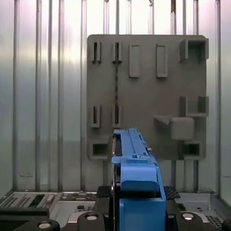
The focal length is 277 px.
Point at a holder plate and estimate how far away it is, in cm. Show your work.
Pixel: (146, 98)
Edge pixels: (87, 98), (208, 98)
Size in pixels = 208 - 87 = 121 px
Real size ~ 20.3 cm
Distance from the camera = focal length * real size / size in pixels = 277 * 20.3 / 121 = 46.5 cm
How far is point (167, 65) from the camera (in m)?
0.471
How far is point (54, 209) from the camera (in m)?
0.401
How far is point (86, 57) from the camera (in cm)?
48.8
